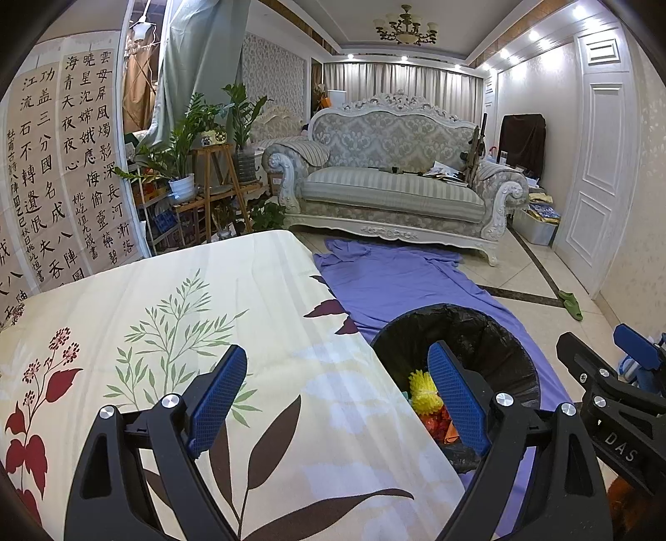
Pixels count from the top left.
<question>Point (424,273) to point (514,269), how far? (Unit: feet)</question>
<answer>roughly 2.7 ft</answer>
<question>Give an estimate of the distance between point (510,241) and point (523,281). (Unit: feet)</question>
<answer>roughly 2.4 ft</answer>
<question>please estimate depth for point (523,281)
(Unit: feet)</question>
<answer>roughly 4.8 ft</answer>
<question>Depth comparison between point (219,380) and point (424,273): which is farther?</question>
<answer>point (424,273)</answer>
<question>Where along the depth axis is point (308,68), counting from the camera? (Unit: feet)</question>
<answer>roughly 12.0 ft</answer>
